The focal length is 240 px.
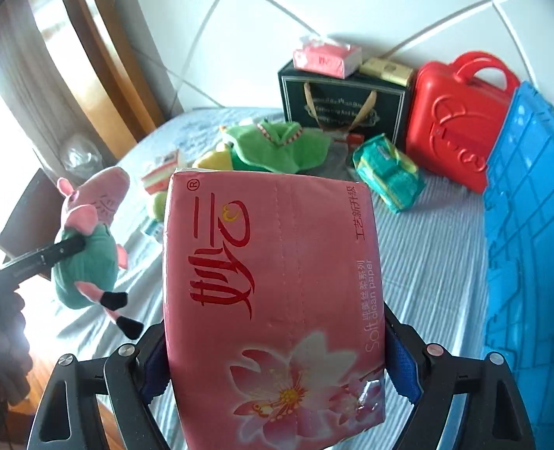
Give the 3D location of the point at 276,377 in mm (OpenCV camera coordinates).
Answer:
(-1, 54, 73)

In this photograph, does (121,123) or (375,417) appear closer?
(375,417)

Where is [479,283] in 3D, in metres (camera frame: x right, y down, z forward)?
(0.373, 0.103, 0.318)

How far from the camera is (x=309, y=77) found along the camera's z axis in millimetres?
429

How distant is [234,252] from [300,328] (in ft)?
0.117

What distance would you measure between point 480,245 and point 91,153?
5.707 feet

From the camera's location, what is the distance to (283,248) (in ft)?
0.283

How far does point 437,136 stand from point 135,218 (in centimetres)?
70.8

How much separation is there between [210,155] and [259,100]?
1.206 ft

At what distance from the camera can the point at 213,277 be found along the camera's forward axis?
79 mm

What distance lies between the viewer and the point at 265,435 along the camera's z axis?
0.213 feet

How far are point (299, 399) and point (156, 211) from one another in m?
0.512

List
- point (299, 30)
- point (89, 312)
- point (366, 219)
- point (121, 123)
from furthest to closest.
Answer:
1. point (121, 123)
2. point (299, 30)
3. point (89, 312)
4. point (366, 219)

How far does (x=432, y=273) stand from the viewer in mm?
352

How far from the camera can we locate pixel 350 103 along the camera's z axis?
448 millimetres

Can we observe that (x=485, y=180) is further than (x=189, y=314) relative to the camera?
Yes

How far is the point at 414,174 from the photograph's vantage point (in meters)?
0.399

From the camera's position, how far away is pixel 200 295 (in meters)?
0.077

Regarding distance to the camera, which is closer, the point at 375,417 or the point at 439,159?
the point at 375,417

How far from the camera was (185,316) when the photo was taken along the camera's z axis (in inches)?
2.90

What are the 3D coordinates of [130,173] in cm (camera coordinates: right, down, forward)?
(-46.5, -16.7, 65.2)

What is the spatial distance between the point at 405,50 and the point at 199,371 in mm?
650

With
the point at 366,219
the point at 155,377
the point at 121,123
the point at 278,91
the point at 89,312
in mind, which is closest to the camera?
the point at 155,377
